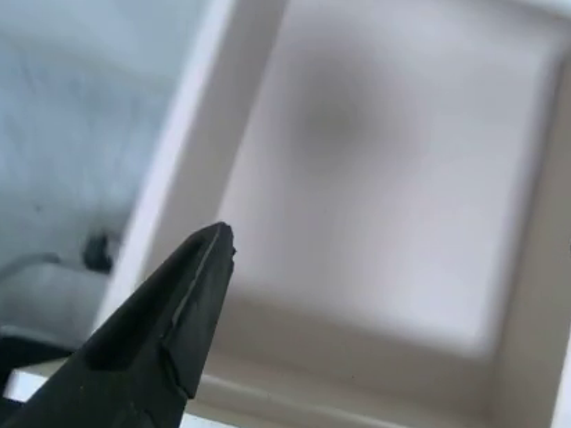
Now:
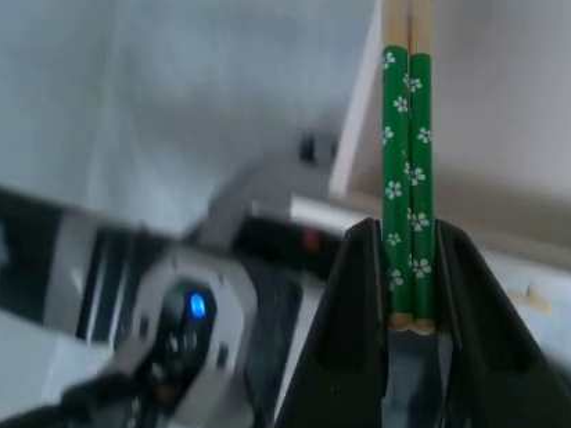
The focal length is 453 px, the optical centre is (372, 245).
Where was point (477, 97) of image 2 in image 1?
[308, 216]
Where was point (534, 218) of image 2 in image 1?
[373, 358]
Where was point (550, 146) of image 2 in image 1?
[390, 275]
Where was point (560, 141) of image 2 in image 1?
[400, 271]
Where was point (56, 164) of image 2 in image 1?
out of view
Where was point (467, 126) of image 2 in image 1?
[296, 248]
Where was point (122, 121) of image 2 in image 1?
out of view
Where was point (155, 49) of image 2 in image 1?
out of view
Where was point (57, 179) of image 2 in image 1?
out of view
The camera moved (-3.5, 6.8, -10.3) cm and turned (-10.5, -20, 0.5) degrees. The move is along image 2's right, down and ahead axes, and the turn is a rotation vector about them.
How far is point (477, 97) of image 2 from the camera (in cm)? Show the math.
Same point in image 1: (308, 216)
Lens distortion: small
With the camera's turn undone = (308, 216) rotated by (10.5, 20, -0.5) degrees = (468, 129)
Shift in y = 129 − 97 = 32 px
Pixels from centre = 129 − 245 = -116 px
Depth = (focal length × move down − pixels from centre × move ahead) / shift = (453 × 6.8 − (-116) × (-10.3)) / 32 = (3080.4 − 1194.8) / 32 = 1885.6 / 32 = 58.9 cm
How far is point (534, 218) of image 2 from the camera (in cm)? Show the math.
Same point in image 1: (373, 358)
Lens distortion: small
With the camera's turn undone = (373, 358) rotated by (10.5, 20, -0.5) degrees = (537, 276)
Shift in y = 276 − 218 = 58 px
Pixels from centre = 276 − 245 = 31 px
Depth = (focal length × move down − pixels from centre × move ahead) / shift = (453 × 6.8 − 31 × (-10.3)) / 58 = (3080.4 − (-319.3)) / 58 = 3399.7 / 58 = 58.6 cm
